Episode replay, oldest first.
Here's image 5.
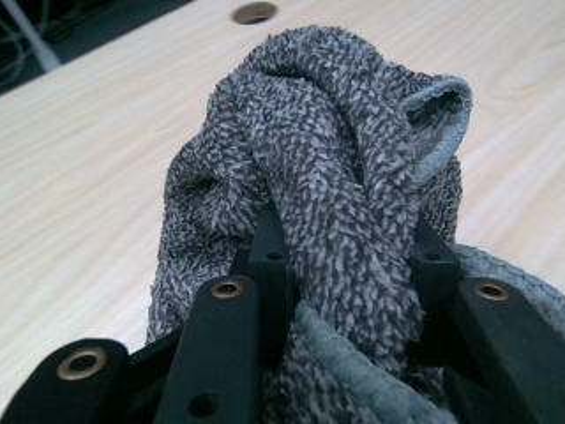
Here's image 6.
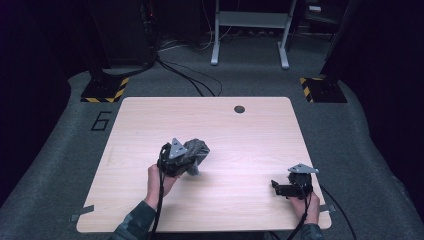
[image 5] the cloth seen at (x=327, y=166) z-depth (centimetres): 8.2
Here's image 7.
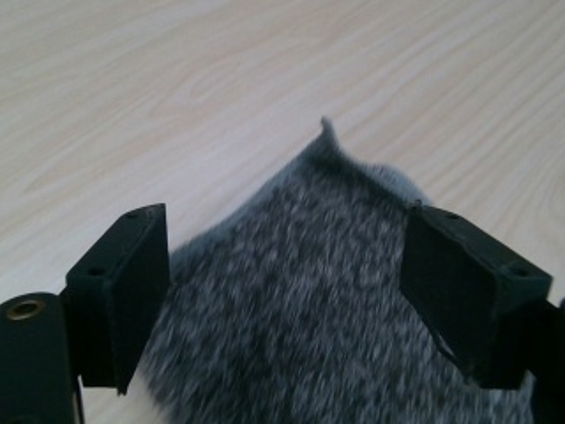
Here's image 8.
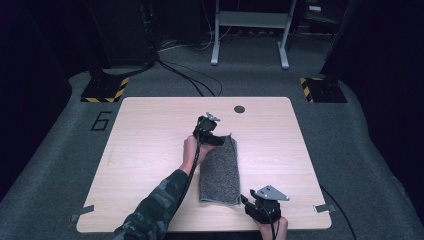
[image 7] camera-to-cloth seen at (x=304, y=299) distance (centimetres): 16.8
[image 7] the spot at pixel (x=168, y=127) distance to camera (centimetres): 20.3
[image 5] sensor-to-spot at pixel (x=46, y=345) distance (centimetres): 21.4
